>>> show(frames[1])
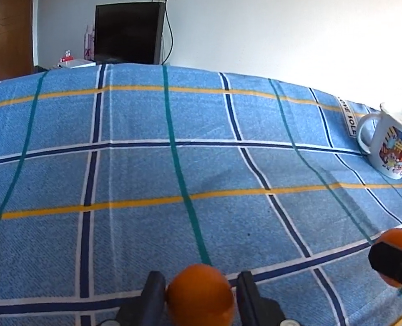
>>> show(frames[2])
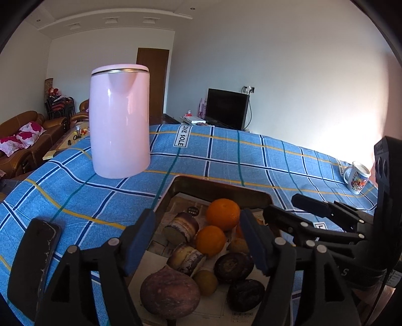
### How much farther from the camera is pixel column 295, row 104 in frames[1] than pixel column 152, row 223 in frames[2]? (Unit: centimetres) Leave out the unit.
24.7

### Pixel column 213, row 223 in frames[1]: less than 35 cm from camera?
Yes

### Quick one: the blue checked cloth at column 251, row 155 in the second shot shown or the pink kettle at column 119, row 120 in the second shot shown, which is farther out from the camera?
blue checked cloth

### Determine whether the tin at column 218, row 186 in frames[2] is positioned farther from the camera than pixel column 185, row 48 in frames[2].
No

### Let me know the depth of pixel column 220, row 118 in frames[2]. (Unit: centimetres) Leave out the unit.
187.6

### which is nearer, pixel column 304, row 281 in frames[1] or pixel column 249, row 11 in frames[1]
pixel column 304, row 281 in frames[1]

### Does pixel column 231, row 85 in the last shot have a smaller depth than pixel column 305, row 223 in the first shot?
No

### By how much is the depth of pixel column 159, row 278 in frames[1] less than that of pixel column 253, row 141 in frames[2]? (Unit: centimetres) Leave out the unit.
31.9

